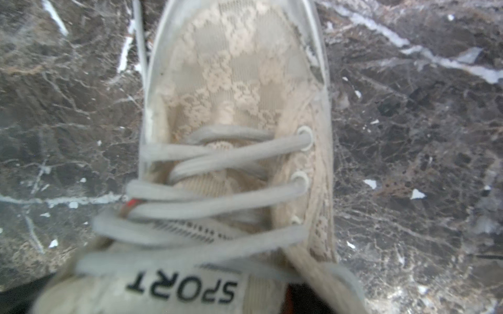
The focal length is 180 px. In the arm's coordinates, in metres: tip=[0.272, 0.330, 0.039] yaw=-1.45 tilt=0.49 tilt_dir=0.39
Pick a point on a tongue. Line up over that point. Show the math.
Tongue: at (179, 288)
Spot straight below the gripper: (255, 238)
Error right in the image ≈ -0.012 m
Error up in the image ≈ 0.020 m (measured parallel to the ground, though from here the point appears below the landing spot)
Image right, in the arm's axes = (cos(yaw), sin(yaw)) = (cos(-1.45), sin(-1.45)) = (0.121, -0.993)
Image up, in the arm's axes = (-sin(yaw), cos(yaw)) = (0.993, 0.121)
Move = error right × image right + error up × image up = -0.012 × (0.121, -0.993) + 0.020 × (0.993, 0.121) = (0.018, 0.014) m
Goal = tip + move = (0.272, 0.330) + (0.018, 0.014) = (0.290, 0.344) m
Distance to move = √(0.018² + 0.014²) = 0.023 m
Already lined up (within 0.02 m)? 0.023 ≥ 0.02, so no
